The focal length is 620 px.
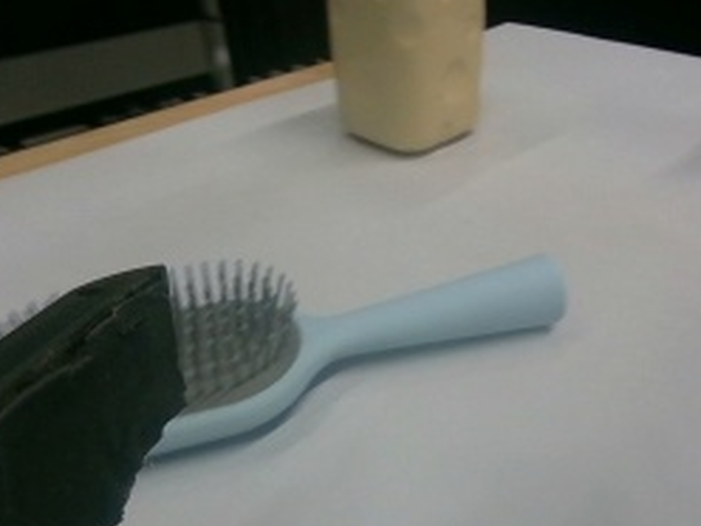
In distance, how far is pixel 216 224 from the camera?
0.361 metres

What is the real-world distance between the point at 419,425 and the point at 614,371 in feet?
0.274

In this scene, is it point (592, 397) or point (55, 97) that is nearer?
point (592, 397)

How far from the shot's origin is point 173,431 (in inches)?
8.27

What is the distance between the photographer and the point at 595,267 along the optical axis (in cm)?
29.8

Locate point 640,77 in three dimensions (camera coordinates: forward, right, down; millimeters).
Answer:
(530, 262, -168)

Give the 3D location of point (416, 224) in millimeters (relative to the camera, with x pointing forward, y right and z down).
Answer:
(345, 38, -21)

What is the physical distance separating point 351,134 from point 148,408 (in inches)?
15.44

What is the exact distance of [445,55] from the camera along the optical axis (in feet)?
1.275

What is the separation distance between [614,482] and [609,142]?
0.290 metres

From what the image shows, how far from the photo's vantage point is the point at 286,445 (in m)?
0.223

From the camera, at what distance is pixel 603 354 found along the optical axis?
0.806 ft

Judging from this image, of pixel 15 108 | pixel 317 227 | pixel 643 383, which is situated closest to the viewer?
pixel 643 383

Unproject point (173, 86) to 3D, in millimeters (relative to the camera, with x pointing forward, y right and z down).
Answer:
(1908, -521, -528)

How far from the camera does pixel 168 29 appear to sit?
5.933ft

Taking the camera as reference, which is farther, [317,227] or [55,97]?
[55,97]

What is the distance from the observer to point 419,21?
36.5cm

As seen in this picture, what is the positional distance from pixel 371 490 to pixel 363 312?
0.072m

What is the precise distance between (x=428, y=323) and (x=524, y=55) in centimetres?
45.1

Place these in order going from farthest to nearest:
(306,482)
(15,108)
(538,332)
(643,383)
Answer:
(15,108) → (538,332) → (643,383) → (306,482)

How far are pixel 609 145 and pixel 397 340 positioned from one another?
261 mm

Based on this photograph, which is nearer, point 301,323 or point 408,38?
point 301,323

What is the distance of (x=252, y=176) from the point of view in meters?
0.413
